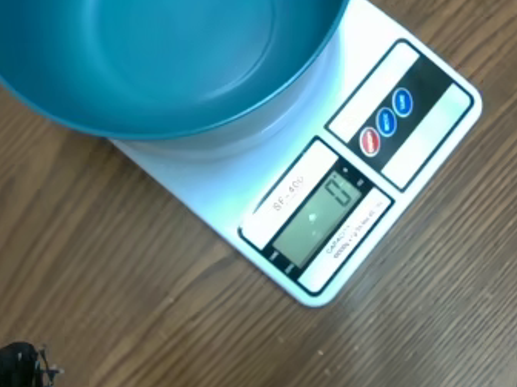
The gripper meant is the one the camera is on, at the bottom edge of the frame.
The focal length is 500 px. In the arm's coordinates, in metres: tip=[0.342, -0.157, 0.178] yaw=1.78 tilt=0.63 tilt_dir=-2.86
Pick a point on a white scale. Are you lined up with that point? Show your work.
White scale: pixel (305, 177)
Where the gripper would land if lowered vertically: (302, 314)
Offset right in the picture ≈ 0.002 m
Offset up in the picture ≈ 0.072 m
Picture right, in the arm's axes = (cos(yaw), sin(yaw)) = (cos(1.78), sin(1.78)) = (-0.208, 0.978)
Picture up, in the arm's axes = (-sin(yaw), cos(yaw)) = (-0.978, -0.208)
Move = offset right × picture right + offset up × picture up = 0.002 × (-0.208, 0.978) + 0.072 × (-0.978, -0.208) = (-0.071, -0.013) m
Target = tip + move = (0.342, -0.157) + (-0.071, -0.013) = (0.271, -0.170) m
Length of the move = √((-0.071)² + (-0.013)²) = 0.072 m
Lined up (within 0.02 m)? 0.072 ≥ 0.02, so no
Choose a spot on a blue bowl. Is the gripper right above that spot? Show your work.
Blue bowl: pixel (148, 23)
Where the gripper would land if lowered vertically: (302, 314)
Offset right in the picture ≈ -0.080 m
Offset up in the picture ≈ 0.151 m
Picture right, in the arm's axes = (cos(yaw), sin(yaw)) = (cos(1.78), sin(1.78)) = (-0.208, 0.978)
Picture up, in the arm's axes = (-sin(yaw), cos(yaw)) = (-0.978, -0.208)
Move = offset right × picture right + offset up × picture up = -0.080 × (-0.208, 0.978) + 0.151 × (-0.978, -0.208) = (-0.131, -0.110) m
Target = tip + move = (0.342, -0.157) + (-0.131, -0.110) = (0.211, -0.267) m
Length of the move = √((-0.131)² + (-0.110)²) = 0.171 m
Lined up (within 0.02 m)? 0.171 ≥ 0.02, so no
